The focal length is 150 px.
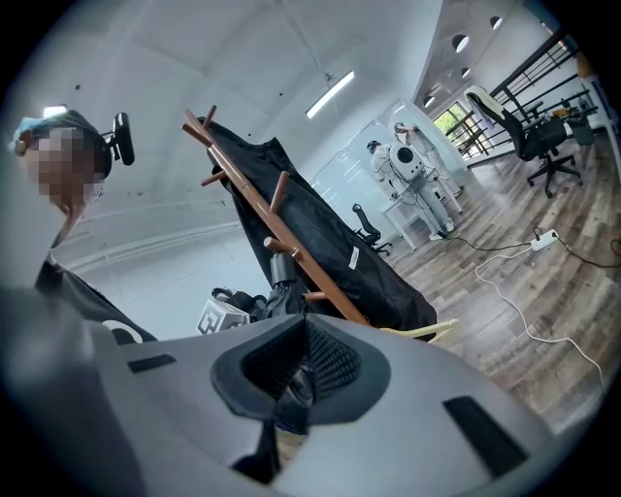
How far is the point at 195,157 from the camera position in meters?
2.174

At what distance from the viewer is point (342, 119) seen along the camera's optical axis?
3.133 meters

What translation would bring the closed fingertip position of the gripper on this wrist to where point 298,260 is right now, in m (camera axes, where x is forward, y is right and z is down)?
(0.193, -0.017, -0.024)

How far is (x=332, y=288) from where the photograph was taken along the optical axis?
0.299 m

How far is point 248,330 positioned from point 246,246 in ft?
14.075

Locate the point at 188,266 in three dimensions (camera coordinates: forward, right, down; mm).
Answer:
(2501, -2502, 413)

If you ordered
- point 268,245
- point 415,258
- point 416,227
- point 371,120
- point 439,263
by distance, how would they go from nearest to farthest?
point 268,245, point 439,263, point 415,258, point 416,227, point 371,120

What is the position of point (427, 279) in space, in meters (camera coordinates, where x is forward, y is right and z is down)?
(1.274, 1.227, 0.341)

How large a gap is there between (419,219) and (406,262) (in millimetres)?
1333

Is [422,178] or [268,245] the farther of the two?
[422,178]

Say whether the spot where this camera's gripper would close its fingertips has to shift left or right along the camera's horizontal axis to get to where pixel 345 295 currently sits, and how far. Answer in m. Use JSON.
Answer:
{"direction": "right", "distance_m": 0.084}

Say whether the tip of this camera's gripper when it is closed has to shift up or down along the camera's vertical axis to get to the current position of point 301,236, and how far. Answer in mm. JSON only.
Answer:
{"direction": "up", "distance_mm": 75}

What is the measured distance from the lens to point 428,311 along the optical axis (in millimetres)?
325

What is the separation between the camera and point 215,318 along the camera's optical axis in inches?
7.82

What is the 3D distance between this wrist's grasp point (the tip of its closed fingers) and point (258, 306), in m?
1.282

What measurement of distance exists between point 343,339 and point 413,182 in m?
2.097

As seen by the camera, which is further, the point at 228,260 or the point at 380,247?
the point at 228,260

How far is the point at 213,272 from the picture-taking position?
114.08 inches

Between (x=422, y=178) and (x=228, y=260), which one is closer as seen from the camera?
(x=422, y=178)

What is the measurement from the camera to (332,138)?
10.819 feet

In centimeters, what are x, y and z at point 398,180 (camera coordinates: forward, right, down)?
(158.7, 110.9, -83.6)

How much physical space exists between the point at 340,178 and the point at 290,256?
3768mm

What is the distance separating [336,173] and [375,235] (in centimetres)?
193.0

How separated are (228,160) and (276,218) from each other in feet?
0.688

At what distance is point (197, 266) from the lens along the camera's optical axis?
8.733ft

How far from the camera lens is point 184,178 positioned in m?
2.325

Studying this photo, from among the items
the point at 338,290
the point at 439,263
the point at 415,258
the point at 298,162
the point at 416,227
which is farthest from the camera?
the point at 298,162
